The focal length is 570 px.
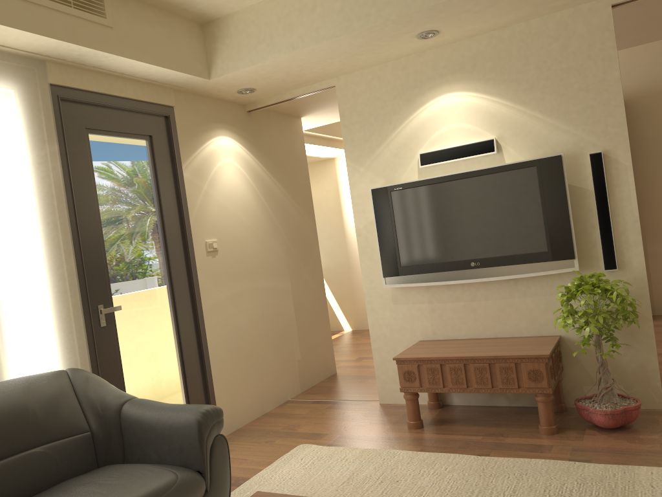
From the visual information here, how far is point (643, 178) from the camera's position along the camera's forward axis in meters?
6.39

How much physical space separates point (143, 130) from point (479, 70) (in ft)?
7.75

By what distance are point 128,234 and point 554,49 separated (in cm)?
304

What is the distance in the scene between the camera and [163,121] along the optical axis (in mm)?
4123

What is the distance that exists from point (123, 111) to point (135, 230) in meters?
0.79

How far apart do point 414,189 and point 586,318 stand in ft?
4.82

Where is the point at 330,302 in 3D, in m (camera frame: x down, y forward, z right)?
(0.80, 8.45, 0.00)

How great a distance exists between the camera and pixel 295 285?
17.5 feet

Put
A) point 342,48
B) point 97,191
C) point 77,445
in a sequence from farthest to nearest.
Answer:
point 342,48, point 97,191, point 77,445

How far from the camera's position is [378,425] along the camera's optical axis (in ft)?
13.3

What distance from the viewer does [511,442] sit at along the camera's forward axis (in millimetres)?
3411

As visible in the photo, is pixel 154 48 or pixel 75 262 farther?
pixel 154 48

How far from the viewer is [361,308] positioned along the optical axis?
8.21 metres

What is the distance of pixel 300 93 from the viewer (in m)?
4.68

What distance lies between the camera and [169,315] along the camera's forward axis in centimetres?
401

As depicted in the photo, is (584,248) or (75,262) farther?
(584,248)

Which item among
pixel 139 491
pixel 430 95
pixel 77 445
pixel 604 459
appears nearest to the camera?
pixel 139 491

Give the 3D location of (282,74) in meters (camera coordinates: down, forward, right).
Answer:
(-1.28, 4.24, -0.36)

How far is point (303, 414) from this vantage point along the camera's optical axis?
455 cm

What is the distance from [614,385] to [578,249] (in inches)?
35.8

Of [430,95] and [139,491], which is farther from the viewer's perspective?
[430,95]

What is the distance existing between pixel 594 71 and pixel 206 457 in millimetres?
3219

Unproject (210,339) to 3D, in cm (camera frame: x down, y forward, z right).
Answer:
(68, 426, -90)
